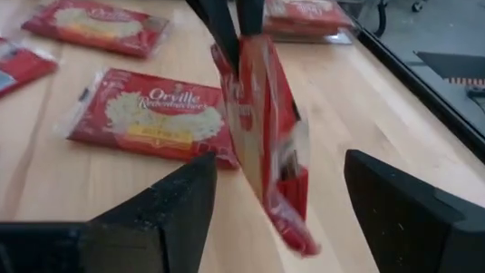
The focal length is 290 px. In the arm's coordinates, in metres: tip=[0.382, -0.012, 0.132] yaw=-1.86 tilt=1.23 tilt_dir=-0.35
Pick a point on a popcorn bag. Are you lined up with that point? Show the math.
Popcorn bag: pixel (75, 20)
Spot straight below the gripper: (268, 194)
Offset right in the picture ≈ -0.233 m
Offset up in the picture ≈ 0.303 m
Picture right, in the arm's axes = (cos(yaw), sin(yaw)) = (cos(-1.86), sin(-1.86)) = (-0.285, -0.958)
Picture up, in the arm's axes = (-sin(yaw), cos(yaw)) = (0.958, -0.285)
Move = offset right · picture right + offset up · picture up = -0.233 · (-0.285, -0.958) + 0.303 · (0.958, -0.285) = (0.357, 0.137) m
Target = tip + move = (0.382, -0.012) + (0.357, 0.137) = (0.739, 0.125) m
Distance to move = √(0.357² + 0.137²) = 0.382 m
Lined up (within 0.02 m)? 0.382 ≥ 0.02, so no
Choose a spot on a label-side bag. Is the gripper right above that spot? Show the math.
Label-side bag: pixel (146, 114)
Spot straight below the gripper: (268, 194)
Offset right in the picture ≈ -0.097 m
Offset up in the picture ≈ 0.147 m
Picture right, in the arm's axes = (cos(yaw), sin(yaw)) = (cos(-1.86), sin(-1.86)) = (-0.285, -0.958)
Picture up, in the arm's axes = (-sin(yaw), cos(yaw)) = (0.958, -0.285)
Move = offset right · picture right + offset up · picture up = -0.097 · (-0.285, -0.958) + 0.147 · (0.958, -0.285) = (0.168, 0.051) m
Target = tip + move = (0.382, -0.012) + (0.168, 0.051) = (0.550, 0.039) m
Distance to move = √(0.168² + 0.051²) = 0.176 m
Lined up (within 0.02 m)? 0.176 ≥ 0.02, so no
